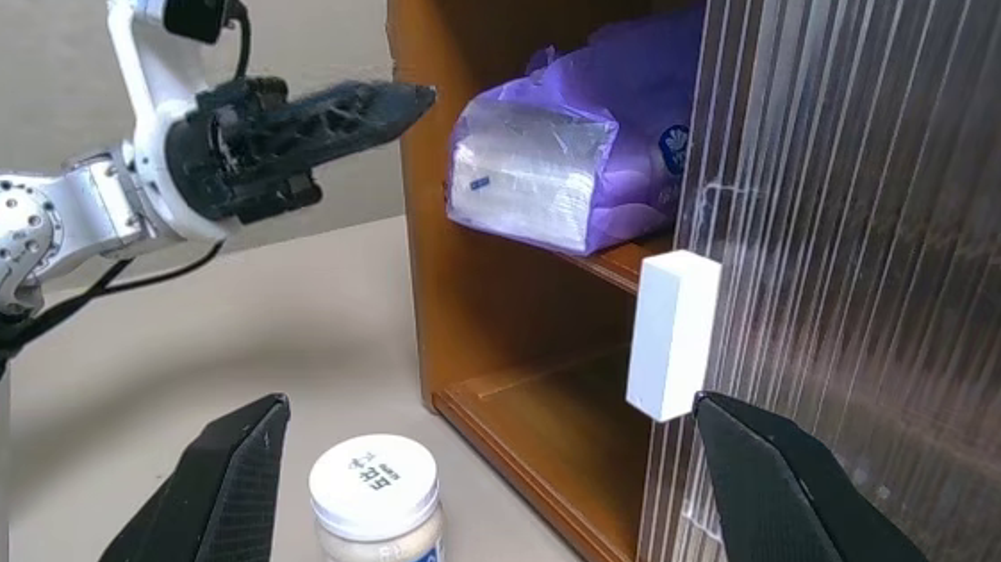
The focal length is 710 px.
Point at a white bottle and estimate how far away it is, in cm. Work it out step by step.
Pixel: (375, 486)
Edge pixels: (320, 537), (441, 531)
Apparent size = sqrt((441 - 320)^2 + (537 - 531)^2) = 121 px
Real size: about 4.6 cm
Distance = focal length * real size / apparent size = 710 * 4.6 / 121 = 27.0 cm
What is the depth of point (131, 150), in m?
0.318
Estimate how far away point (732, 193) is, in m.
0.199
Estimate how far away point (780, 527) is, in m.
0.082
